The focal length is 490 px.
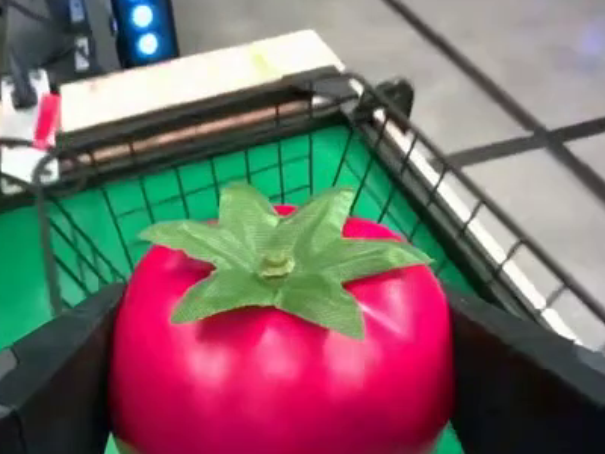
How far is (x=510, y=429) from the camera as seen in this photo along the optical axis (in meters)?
0.080

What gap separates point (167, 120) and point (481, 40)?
6.652ft

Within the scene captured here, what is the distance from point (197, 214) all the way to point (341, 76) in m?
0.212

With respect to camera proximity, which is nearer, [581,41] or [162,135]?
[162,135]

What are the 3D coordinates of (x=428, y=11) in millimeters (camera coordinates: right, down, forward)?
(569, -985, 2330)

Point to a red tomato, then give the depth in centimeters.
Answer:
(282, 359), 7.4 centimeters

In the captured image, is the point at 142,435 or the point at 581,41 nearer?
the point at 142,435

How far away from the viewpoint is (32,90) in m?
0.468

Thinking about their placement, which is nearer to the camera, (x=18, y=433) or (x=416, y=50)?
(x=18, y=433)

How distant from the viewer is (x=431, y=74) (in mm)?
1980

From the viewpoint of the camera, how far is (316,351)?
0.075 metres

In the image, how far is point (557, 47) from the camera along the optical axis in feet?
7.001

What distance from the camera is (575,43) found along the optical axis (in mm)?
2155

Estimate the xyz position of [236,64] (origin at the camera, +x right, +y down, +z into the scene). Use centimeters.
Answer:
(-7.7, -18.7, 56.2)

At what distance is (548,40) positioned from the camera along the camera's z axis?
217.0 cm

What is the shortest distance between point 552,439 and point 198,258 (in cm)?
5.9

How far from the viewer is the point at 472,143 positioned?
171.6 cm

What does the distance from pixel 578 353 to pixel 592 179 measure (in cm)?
182.1
